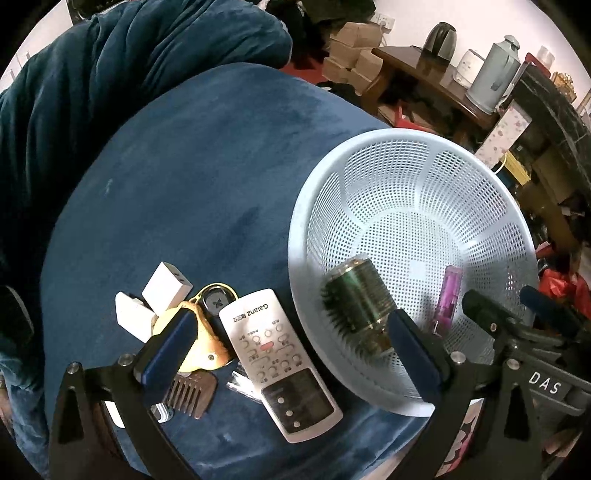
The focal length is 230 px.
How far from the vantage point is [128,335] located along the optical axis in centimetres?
19.9

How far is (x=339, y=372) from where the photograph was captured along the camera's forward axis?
0.403ft

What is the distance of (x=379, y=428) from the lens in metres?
0.157

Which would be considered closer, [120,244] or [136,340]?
[136,340]

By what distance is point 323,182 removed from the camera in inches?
7.11

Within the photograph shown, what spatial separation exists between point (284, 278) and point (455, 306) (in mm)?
182

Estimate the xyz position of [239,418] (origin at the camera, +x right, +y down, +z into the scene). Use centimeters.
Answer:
(-5.3, 16.8, 16.7)

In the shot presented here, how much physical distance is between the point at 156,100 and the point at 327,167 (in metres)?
0.451

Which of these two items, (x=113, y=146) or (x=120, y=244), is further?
(x=113, y=146)

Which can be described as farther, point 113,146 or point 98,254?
point 113,146

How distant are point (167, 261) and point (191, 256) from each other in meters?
0.033

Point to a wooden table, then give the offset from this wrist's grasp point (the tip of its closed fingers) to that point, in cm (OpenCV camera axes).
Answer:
(425, 70), offset (49.5, -69.0, 41.9)

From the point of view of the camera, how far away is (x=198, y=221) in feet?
0.808

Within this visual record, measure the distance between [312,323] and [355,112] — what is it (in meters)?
0.338

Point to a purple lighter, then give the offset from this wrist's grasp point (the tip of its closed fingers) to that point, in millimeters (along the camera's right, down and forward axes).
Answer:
(448,294), offset (158, 16, 57)

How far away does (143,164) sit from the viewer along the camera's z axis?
0.288 m

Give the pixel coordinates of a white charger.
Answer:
(165, 285)

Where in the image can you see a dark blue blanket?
(111, 73)

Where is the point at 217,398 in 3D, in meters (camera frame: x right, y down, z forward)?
(-0.074, 0.150, 0.177)

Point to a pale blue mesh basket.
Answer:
[369,155]

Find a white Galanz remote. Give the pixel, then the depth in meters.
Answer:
(273,355), 0.175 meters

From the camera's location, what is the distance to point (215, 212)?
9.84 inches

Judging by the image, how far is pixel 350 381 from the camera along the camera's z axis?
120 millimetres
